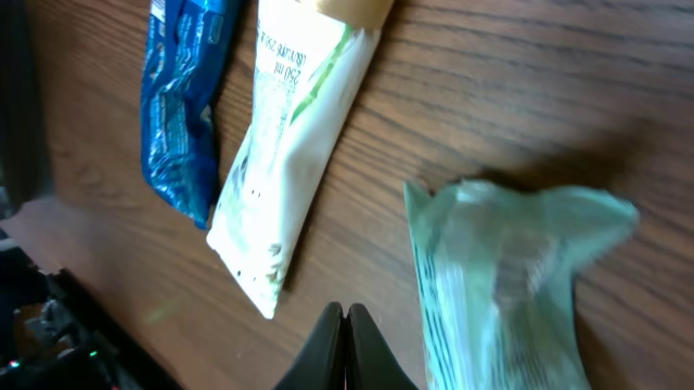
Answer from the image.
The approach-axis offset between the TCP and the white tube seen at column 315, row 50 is 64mm.
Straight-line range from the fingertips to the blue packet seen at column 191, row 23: 162mm.
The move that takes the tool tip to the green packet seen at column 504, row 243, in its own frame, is 53mm right, 8mm up and 27mm forward.
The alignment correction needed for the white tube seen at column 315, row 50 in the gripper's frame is 11mm left and 66mm up.
